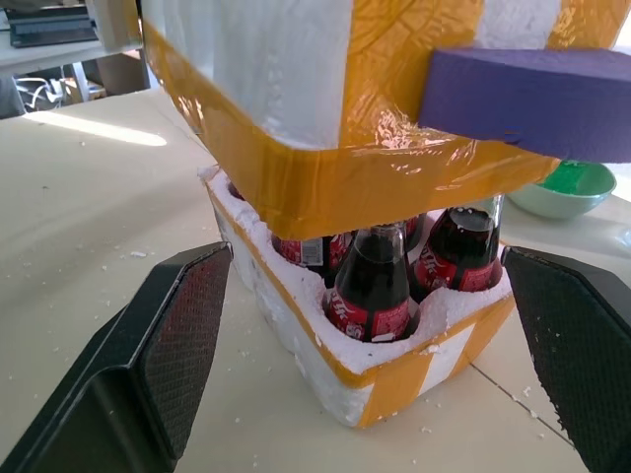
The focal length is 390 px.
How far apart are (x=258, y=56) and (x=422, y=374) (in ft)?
0.760

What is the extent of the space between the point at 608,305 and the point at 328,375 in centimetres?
19.7

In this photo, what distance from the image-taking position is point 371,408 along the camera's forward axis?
0.826ft

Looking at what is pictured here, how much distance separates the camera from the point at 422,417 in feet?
0.970

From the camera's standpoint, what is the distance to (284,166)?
10.9 cm

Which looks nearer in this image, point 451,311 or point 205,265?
point 205,265

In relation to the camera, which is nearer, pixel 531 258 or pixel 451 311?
pixel 531 258

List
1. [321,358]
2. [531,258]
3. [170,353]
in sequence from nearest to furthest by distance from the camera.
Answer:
[170,353], [531,258], [321,358]

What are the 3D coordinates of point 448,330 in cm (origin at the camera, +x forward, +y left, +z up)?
(24.7, -8.7, -6.0)

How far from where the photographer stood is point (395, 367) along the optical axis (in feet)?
0.745

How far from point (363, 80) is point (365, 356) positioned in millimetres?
166

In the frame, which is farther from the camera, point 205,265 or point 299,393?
point 299,393

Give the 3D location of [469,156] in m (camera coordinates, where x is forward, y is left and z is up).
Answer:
(0.134, -0.055, 0.028)

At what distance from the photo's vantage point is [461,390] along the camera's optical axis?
0.313 m

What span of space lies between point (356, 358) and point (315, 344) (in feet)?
0.094

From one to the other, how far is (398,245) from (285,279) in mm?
86

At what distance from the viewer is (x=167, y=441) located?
0.065 meters

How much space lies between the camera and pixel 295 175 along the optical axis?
109 millimetres

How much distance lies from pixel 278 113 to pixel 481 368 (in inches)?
12.07

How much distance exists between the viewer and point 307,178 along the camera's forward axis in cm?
11.0

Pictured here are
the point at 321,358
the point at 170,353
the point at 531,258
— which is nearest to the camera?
the point at 170,353

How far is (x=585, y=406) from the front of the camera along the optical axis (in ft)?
0.228

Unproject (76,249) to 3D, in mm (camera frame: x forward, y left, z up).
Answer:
(428, 260, -14)
